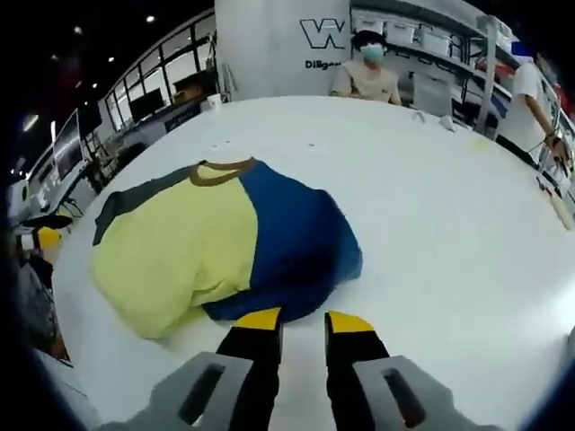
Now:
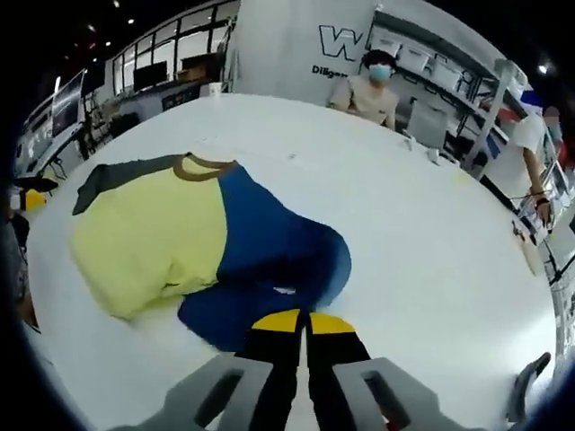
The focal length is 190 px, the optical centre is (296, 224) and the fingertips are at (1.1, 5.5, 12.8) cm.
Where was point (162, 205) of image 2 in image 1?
[183, 214]
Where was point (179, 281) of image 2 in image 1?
[208, 286]
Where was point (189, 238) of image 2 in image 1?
[218, 240]
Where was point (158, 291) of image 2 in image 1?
[188, 302]
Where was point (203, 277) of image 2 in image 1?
[235, 279]
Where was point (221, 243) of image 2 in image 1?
[255, 239]
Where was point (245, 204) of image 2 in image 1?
[272, 195]
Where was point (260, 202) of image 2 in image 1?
[287, 190]
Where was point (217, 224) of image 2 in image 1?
[246, 219]
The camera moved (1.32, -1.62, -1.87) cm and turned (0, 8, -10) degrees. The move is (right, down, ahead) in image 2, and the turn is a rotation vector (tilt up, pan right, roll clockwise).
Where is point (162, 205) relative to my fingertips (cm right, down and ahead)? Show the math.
In image 1: (183, 214)
Lens distortion: large, but it has little effect on this depth
Corrected for the turn = (183, 214) rotated by (0, -8, 10) degrees = (148, 189)
Parallax in y = 189 - 205 = -16 px
Pixels from centre = 189 - 224 = -35 px
Depth = (focal length · move down - pixels from centre · move ahead) / parallax = (190 · (-1.62) - (-35) · (-1.87)) / (-16) = (-307.8 - 65.45) / (-16) = -373.25 / (-16) = 23.3 cm
Right of the camera ≈ -20.3 cm
Down from the camera ≈ -2.9 cm
From the fingertips = (right, down, depth) - fingertips = (-20.3, -2.9, 23.3) - (1.1, 5.5, 12.8) = (-21.4, -8.4, 10.5) cm
Between the fingers? no
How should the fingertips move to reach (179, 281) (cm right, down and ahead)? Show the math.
In image 1: (208, 286)
Lens distortion: too large to triangulate
Depth ≈ 16.0 cm
Right of the camera ≈ -11.9 cm
Down from the camera ≈ 5.8 cm
From the fingertips = (right, down, depth) - fingertips = (-11.9, 5.8, 16.0) - (1.1, 5.5, 12.8) = (-13.0, 0.3, 3.2) cm
Between the fingers? no
